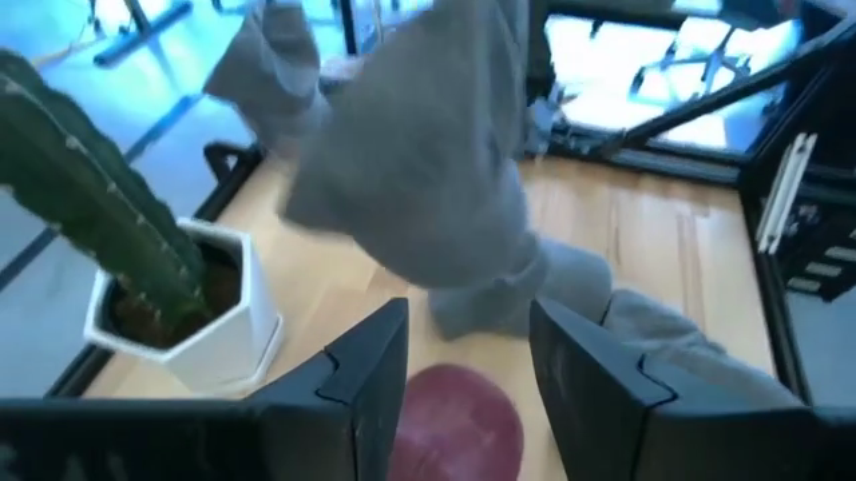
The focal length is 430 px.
Estimate the sideways and vertical offset of the cactus at pixel x=70, y=178 from the gripper's line of sight. (in cm) 21.6 cm to the left, 0.8 cm up.
How much approach distance remains between the fingertips and the cactus at pixel x=70, y=178 in cm? 14.4 cm.
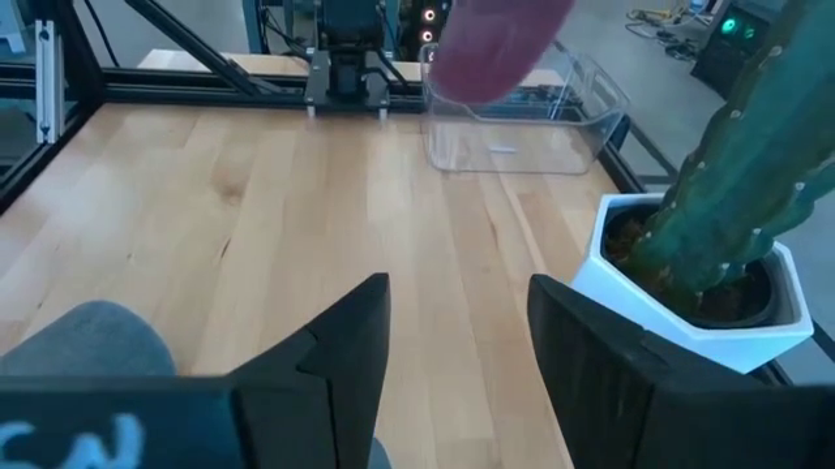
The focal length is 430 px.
Estimate the sideways and vertical offset of the white pot at pixel x=740, y=349 from the gripper's line of sight. (in cm) 17.9 cm to the right, 9.4 cm down.
How much approach distance remains between the fingertips and the white pot at pixel x=740, y=349 in cm? 11.2 cm.
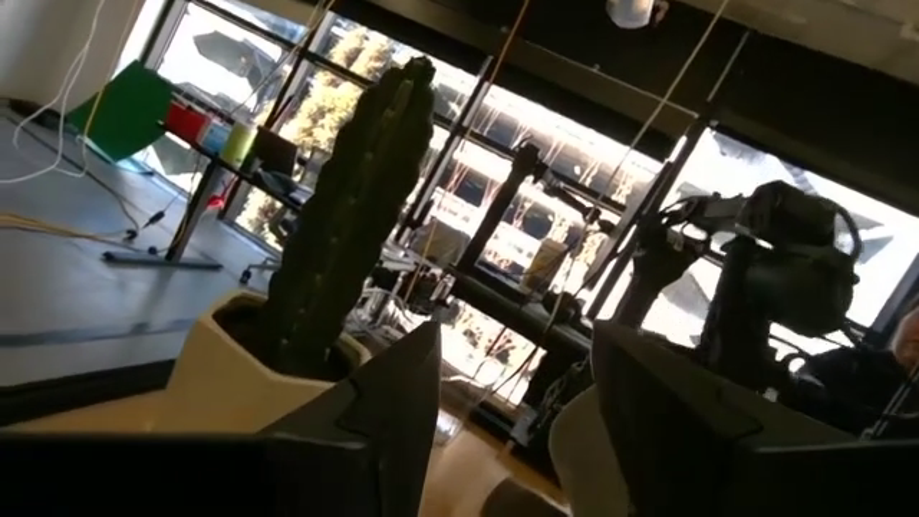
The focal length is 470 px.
Estimate the sideways and vertical offset of the white pot at pixel x=227, y=395 from the gripper's line of sight. (in cm) 16.8 cm to the left, 13.2 cm down.
How much approach distance remains between the fingertips and the cactus at pixel x=371, y=170 in cm? 23.0 cm.
